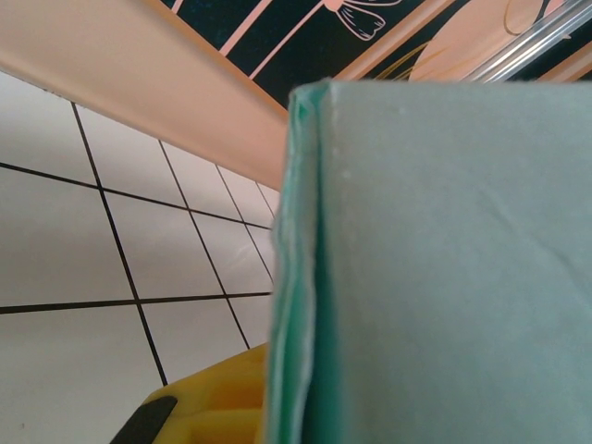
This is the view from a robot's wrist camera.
Which is closest to the camera between point (13, 250) and point (222, 107)?
Point (13, 250).
What's the depth to point (215, 79)?
Approximately 42.2 cm.
How do point (71, 252) and point (428, 79) compare, which is closer to the camera?
Point (71, 252).
How far does point (129, 301) sit from point (215, 79)?
Approximately 28.1 cm.
